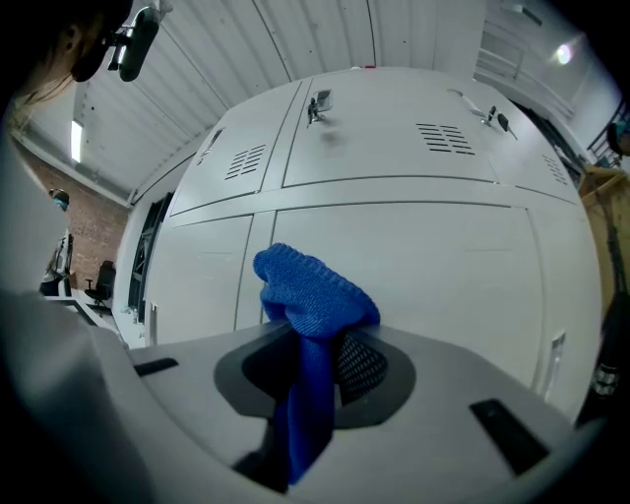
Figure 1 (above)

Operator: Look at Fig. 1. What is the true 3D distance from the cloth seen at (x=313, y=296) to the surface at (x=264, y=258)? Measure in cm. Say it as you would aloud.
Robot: Four centimetres
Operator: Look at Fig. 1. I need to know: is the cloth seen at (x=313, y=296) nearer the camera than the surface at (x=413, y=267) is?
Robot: Yep
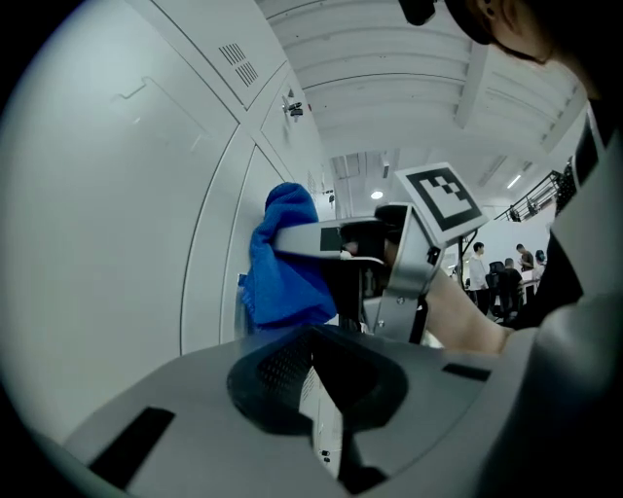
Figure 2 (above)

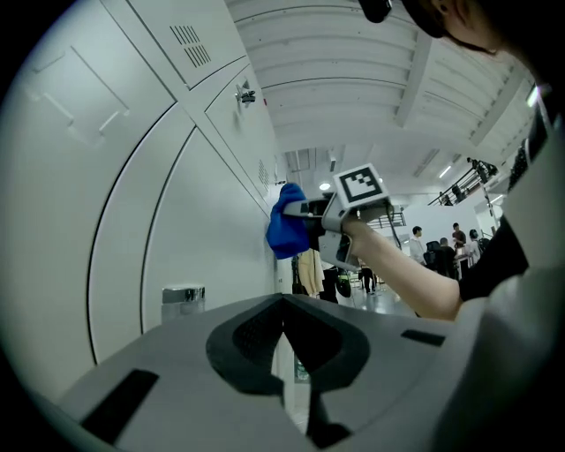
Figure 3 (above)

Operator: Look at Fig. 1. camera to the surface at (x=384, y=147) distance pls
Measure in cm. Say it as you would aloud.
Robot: Fifteen centimetres
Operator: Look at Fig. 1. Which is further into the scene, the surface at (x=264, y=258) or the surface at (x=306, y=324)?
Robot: The surface at (x=264, y=258)
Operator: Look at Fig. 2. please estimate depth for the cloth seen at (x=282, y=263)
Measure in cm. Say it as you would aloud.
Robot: Fourteen centimetres
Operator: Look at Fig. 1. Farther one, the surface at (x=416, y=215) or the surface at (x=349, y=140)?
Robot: The surface at (x=349, y=140)
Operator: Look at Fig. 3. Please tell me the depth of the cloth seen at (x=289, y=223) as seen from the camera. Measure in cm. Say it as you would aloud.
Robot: Twenty-six centimetres
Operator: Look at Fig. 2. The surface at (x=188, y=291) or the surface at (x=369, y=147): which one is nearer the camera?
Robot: The surface at (x=188, y=291)
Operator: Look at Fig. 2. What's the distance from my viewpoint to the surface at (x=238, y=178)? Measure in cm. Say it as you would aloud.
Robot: Twelve centimetres
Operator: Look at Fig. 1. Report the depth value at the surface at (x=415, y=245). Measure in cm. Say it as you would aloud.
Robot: Eleven centimetres
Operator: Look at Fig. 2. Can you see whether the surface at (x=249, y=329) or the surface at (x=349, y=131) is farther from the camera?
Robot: The surface at (x=349, y=131)
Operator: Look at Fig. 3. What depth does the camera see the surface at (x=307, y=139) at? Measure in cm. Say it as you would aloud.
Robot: One hundred forty-two centimetres
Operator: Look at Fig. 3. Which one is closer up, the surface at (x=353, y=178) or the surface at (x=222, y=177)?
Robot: The surface at (x=222, y=177)
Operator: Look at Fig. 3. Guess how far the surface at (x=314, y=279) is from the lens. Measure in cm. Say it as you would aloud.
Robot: One hundred forty-four centimetres
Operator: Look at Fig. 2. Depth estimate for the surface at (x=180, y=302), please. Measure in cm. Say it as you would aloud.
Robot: Seven centimetres
